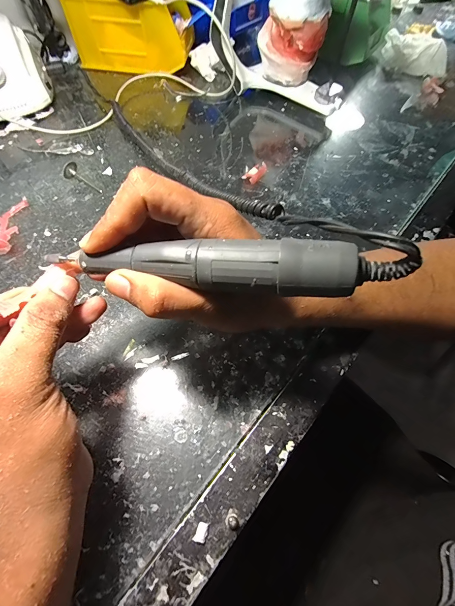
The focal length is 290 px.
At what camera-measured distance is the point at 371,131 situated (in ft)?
1.358

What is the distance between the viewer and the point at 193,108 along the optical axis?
0.427 m

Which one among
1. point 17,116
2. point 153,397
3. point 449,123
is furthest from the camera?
point 449,123

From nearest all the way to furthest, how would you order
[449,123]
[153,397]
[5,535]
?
[5,535]
[153,397]
[449,123]

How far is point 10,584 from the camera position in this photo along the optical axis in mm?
119

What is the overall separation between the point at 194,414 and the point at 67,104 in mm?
468

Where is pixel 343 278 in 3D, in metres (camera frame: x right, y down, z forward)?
(0.051, -0.011, 0.127)

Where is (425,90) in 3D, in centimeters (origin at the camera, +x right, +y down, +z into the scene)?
(32.4, -34.8, 47.4)

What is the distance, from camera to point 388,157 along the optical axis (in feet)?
1.258

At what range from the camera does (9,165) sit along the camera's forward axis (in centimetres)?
35.7

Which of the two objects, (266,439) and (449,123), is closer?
(266,439)

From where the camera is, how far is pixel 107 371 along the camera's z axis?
236mm

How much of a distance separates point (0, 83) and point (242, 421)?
0.488 metres

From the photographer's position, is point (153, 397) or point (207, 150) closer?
point (153, 397)

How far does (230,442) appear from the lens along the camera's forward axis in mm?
216

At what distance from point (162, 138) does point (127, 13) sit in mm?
196

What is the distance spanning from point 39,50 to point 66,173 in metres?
0.308

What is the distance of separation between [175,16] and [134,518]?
2.104 feet

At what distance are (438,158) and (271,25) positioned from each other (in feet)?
0.912

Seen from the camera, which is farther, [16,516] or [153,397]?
[153,397]

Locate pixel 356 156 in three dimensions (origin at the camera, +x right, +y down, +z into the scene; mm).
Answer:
(170, -194, 383)

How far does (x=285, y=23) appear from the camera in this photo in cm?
36.1

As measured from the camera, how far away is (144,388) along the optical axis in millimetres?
232
